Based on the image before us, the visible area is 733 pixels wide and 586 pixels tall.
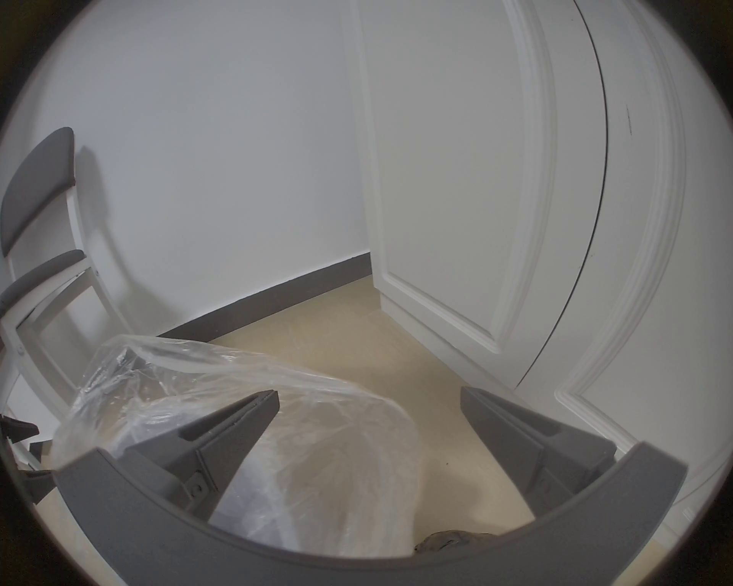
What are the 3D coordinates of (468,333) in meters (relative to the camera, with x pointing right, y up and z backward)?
(0.165, -0.065, -0.291)

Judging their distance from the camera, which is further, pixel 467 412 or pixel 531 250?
pixel 531 250

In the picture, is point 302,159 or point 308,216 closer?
point 302,159

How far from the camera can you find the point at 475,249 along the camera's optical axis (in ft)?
0.75

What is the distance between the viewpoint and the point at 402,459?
0.798 ft

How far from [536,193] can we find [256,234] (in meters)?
0.60

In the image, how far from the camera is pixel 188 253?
16.31 inches

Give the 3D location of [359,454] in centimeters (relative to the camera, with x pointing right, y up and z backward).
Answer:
(-0.9, -24.2, -24.5)

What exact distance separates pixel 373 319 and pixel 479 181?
43.6cm

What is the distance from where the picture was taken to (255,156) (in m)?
0.41

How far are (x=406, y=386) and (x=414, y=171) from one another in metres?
0.39

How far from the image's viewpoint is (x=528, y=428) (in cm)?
4.7

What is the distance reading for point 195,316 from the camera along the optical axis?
486 mm

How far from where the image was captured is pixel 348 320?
0.57 meters

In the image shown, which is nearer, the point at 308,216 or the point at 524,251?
the point at 524,251

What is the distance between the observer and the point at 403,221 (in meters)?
0.33

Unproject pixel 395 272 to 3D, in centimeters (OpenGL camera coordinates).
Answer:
(6.3, 4.5, -41.7)

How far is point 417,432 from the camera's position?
295 millimetres

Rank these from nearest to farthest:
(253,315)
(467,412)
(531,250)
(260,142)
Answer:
(467,412)
(531,250)
(260,142)
(253,315)

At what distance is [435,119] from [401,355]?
0.44 m

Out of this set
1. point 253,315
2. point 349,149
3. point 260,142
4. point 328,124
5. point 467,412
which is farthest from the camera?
point 253,315

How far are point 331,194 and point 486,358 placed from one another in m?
0.58

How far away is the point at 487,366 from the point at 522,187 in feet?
0.84
